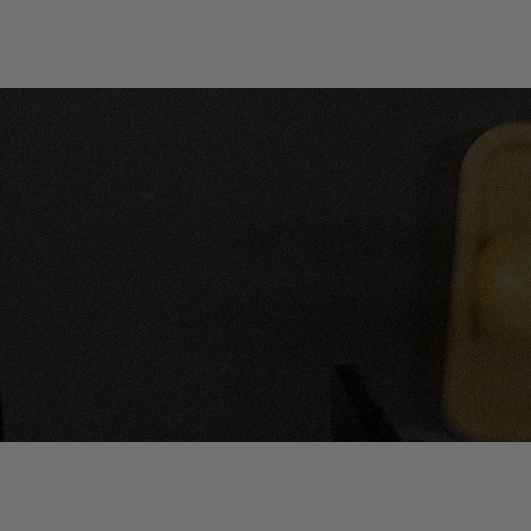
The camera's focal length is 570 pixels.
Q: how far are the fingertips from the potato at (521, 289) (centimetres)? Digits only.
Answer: 36
